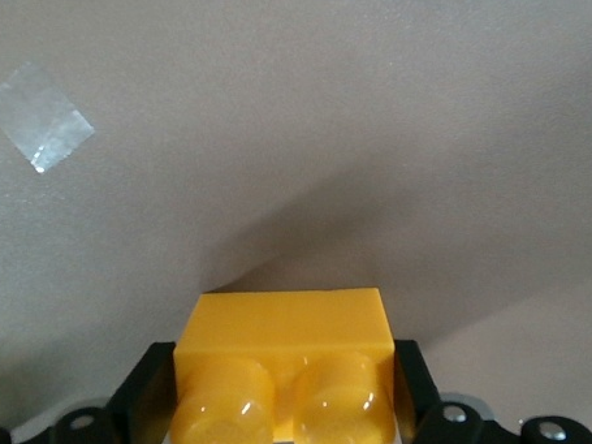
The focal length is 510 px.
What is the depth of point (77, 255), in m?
0.172
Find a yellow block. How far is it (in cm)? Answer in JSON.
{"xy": [277, 366], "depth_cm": 14.0}
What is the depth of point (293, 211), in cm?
17.1
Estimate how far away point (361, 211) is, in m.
0.172
